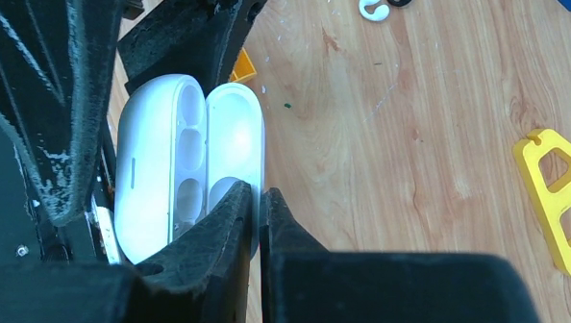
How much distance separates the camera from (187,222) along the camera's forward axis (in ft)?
0.440

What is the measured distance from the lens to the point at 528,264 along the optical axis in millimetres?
391

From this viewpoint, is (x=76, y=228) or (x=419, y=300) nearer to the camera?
(x=419, y=300)

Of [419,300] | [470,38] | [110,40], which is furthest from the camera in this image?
[470,38]

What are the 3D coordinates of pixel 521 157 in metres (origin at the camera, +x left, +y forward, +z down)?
(-0.208, 0.369, -0.004)

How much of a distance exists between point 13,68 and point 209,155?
2.61 inches

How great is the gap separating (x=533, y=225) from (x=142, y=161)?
383 millimetres

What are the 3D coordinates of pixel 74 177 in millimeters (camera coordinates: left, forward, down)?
(60, 115, 4)

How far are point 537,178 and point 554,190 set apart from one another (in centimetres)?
2.2

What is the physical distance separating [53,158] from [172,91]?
4.0cm

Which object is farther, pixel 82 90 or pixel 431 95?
pixel 431 95

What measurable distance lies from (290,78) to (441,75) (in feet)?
0.444

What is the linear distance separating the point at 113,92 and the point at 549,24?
1.288 ft

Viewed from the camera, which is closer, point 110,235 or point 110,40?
point 110,40

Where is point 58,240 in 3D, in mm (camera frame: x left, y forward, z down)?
(197, 352, 68)

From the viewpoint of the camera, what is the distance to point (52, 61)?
0.370 feet

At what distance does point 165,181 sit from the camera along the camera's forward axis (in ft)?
0.413

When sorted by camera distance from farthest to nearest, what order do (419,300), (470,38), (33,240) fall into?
(470,38) > (33,240) > (419,300)

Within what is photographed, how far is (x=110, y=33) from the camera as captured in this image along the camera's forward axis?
0.107 metres

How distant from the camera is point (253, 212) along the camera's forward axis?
133 millimetres

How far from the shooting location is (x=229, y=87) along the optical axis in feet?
0.483

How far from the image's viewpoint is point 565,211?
373 mm

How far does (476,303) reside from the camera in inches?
1.28
